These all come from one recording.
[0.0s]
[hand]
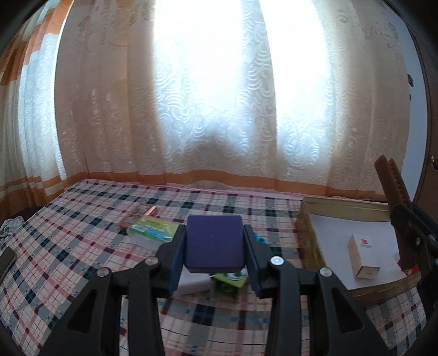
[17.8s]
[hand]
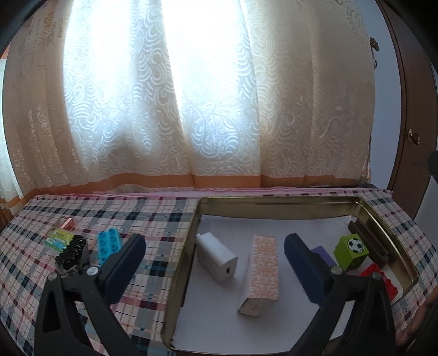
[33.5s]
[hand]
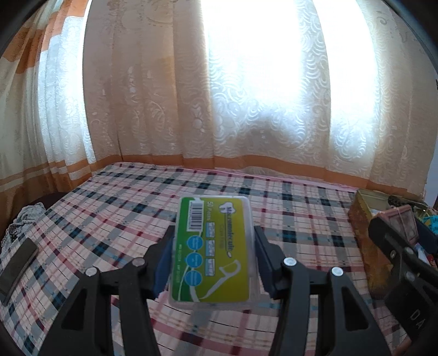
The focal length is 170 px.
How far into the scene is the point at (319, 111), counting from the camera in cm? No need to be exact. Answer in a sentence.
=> Seen from the camera, the point at (319, 111) lies at a depth of 27 centimeters.
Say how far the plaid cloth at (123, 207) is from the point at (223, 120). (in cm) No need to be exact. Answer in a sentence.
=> The Euclidean distance from the plaid cloth at (123, 207) to the point at (223, 120) measures 27 centimeters.
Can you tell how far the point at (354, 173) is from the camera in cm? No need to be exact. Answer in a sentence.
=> From the viewpoint of this photo, the point at (354, 173) is 31 centimeters away.
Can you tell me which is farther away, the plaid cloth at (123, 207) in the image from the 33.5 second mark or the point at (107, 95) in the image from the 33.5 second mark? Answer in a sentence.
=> Given the plaid cloth at (123, 207) in the image from the 33.5 second mark and the point at (107, 95) in the image from the 33.5 second mark, the farther one from the lens is the point at (107, 95) in the image from the 33.5 second mark.
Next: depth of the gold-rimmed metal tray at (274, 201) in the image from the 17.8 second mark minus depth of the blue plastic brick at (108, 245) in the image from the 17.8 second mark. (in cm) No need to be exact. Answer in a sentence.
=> Subtracting the depth of the blue plastic brick at (108, 245) in the image from the 17.8 second mark from that of the gold-rimmed metal tray at (274, 201) in the image from the 17.8 second mark gives 7 centimeters.
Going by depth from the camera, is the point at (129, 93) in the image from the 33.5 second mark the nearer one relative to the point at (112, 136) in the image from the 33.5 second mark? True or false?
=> True
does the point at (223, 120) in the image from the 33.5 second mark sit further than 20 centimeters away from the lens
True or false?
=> True
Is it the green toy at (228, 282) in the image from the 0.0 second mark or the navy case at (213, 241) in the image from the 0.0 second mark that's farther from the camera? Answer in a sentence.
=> Given the green toy at (228, 282) in the image from the 0.0 second mark and the navy case at (213, 241) in the image from the 0.0 second mark, the farther one from the lens is the green toy.
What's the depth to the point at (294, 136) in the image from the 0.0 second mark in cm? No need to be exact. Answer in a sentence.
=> The camera is separated from the point at (294, 136) in the image from the 0.0 second mark by 32 centimeters.
